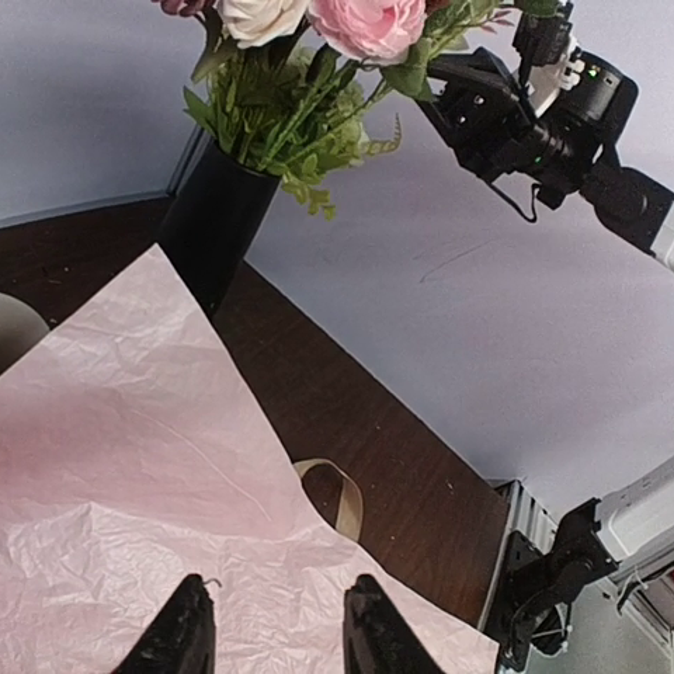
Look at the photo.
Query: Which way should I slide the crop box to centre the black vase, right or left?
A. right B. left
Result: B.
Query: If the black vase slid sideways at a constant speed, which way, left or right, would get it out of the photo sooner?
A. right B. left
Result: B.
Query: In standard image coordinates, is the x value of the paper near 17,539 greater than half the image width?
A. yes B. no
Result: B.
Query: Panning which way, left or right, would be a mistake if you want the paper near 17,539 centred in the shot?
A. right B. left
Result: A.
